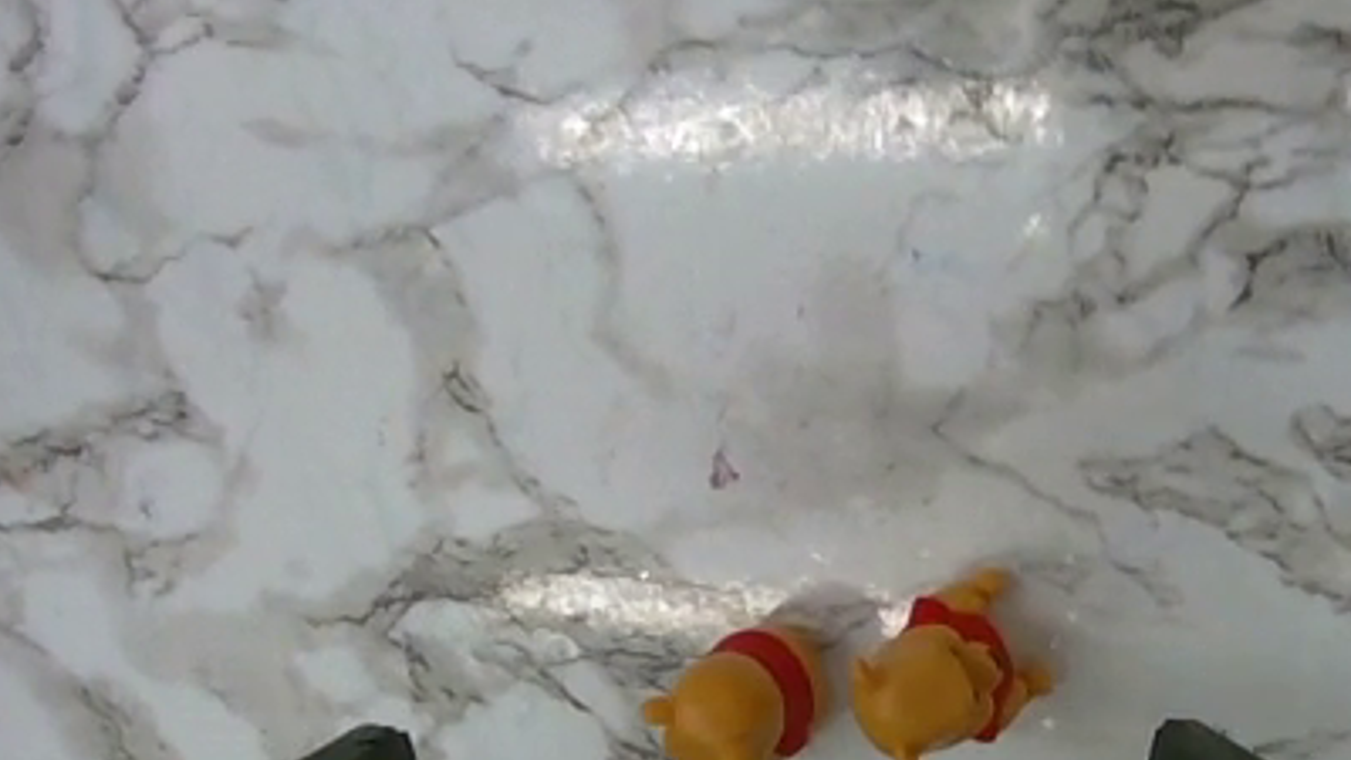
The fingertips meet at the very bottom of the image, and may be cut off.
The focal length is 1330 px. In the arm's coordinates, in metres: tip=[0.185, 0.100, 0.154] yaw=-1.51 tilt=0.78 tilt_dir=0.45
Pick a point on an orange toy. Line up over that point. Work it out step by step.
Orange toy: pixel (944, 684)
Spot straight below the gripper: (1036, 566)
Gap right in the image ~ -0.008 m
Gap up in the image ~ -0.016 m
Image right, in the arm's axes = (cos(yaw), sin(yaw)) = (cos(-1.51), sin(-1.51)) = (0.061, -0.998)
Image up, in the arm's axes = (-sin(yaw), cos(yaw)) = (0.998, 0.061)
Move = gap right * image right + gap up * image up = -0.008 * (0.061, -0.998) + (-0.016) * (0.998, 0.061) = (-0.016, 0.007) m
Target = tip + move = (0.185, 0.100) + (-0.016, 0.007) = (0.169, 0.107) m
Distance to move = sqrt((-0.016)**2 + 0.007**2) = 0.017 m
Lined up before moving (within 0.02 m)? 0.017 < 0.02, so yes
